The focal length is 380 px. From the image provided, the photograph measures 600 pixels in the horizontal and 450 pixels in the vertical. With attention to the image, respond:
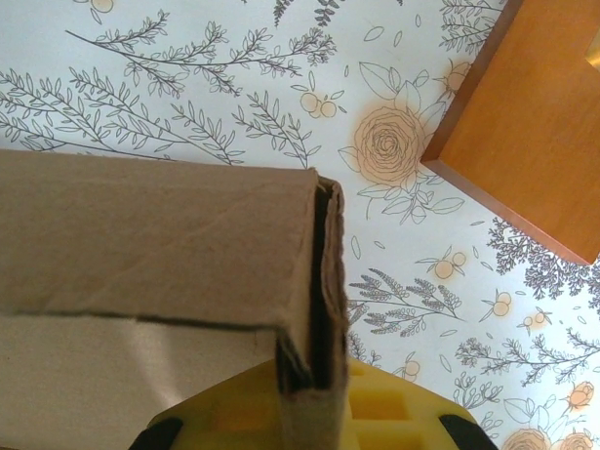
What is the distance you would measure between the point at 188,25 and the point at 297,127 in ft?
0.224

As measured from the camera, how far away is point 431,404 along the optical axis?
0.066 metres

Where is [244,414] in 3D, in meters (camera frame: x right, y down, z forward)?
(-0.011, 0.036, 0.072)

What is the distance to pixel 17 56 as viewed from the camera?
0.164 meters

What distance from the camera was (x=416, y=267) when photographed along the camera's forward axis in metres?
0.214

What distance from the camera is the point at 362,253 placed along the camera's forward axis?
20.6 cm

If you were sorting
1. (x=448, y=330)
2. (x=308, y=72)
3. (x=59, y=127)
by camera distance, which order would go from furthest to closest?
(x=448, y=330), (x=308, y=72), (x=59, y=127)

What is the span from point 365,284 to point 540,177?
0.112 m

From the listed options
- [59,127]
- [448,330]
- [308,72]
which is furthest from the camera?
[448,330]

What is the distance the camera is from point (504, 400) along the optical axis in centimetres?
23.6

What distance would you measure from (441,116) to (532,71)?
0.166 feet

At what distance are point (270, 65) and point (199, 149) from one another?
0.054m

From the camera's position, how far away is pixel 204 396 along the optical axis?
0.231 ft

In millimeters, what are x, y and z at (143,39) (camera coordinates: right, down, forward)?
(-71, -85, 174)

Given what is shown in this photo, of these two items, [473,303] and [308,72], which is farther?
[473,303]

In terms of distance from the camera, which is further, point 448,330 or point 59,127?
point 448,330

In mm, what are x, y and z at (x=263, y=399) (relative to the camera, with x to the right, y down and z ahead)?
(-7, 33, 71)

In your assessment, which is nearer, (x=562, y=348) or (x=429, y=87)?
(x=429, y=87)

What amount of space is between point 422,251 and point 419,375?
73mm

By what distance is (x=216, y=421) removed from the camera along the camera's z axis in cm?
6.5

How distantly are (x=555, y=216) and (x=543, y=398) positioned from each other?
0.404 feet

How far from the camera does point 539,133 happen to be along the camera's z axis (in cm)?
20.3

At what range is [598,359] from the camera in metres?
0.249
